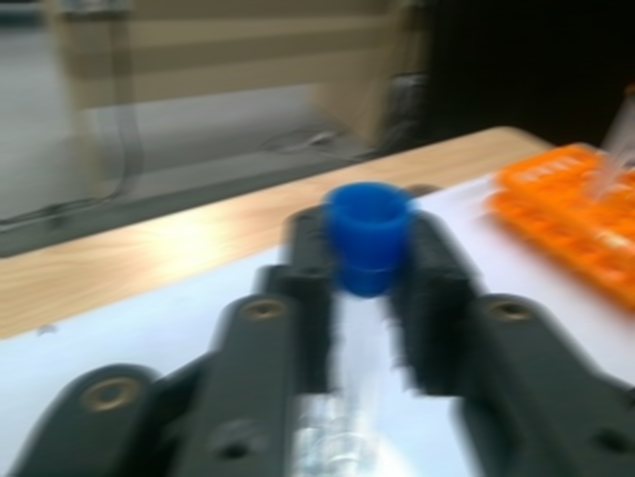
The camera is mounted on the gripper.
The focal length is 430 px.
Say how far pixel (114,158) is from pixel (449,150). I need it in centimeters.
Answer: 134 centimetres.
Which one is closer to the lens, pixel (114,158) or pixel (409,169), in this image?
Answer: Pixel (409,169).
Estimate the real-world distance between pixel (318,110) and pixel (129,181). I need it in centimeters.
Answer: 103 centimetres.
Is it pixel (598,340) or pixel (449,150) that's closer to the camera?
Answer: Pixel (598,340).
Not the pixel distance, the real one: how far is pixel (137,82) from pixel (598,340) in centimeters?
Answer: 137 centimetres.
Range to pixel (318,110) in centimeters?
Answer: 218 centimetres.
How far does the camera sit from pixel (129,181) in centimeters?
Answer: 154 centimetres.
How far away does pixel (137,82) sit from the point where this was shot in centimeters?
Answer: 131 centimetres.
